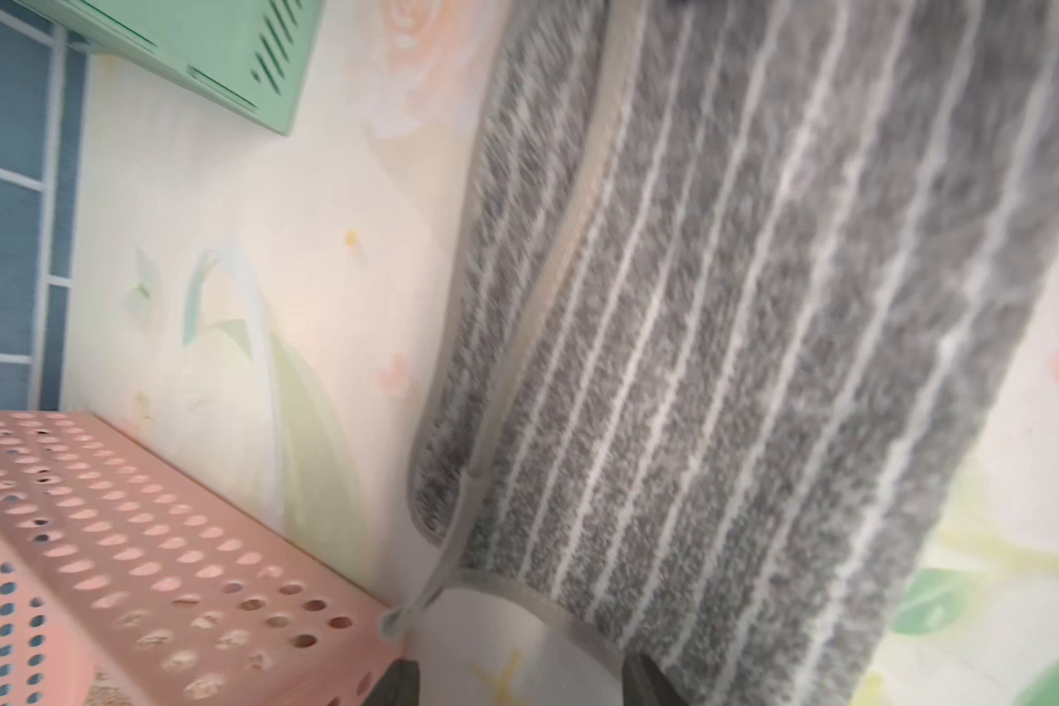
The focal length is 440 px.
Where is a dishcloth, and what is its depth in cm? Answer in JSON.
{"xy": [753, 337], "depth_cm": 10.9}
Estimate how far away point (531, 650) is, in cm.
14.8
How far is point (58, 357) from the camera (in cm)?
33.5
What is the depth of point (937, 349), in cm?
9.5
